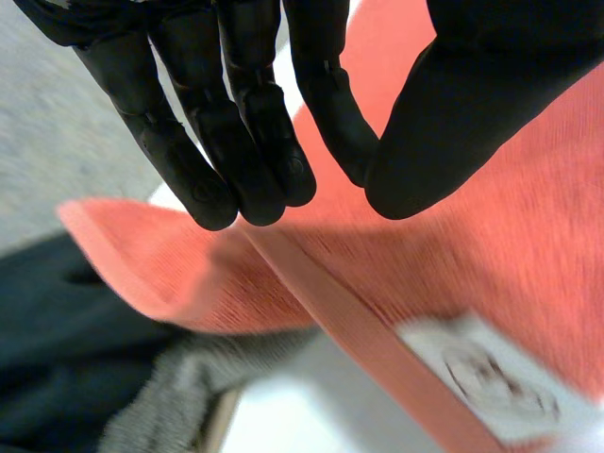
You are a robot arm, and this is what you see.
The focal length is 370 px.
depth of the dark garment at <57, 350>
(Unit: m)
Roughly 0.176 m.

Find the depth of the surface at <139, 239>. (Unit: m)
I'd estimate 0.232 m.

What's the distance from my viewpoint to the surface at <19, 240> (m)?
Looks like 0.538 m.

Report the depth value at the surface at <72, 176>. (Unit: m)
I'd say 0.552 m.

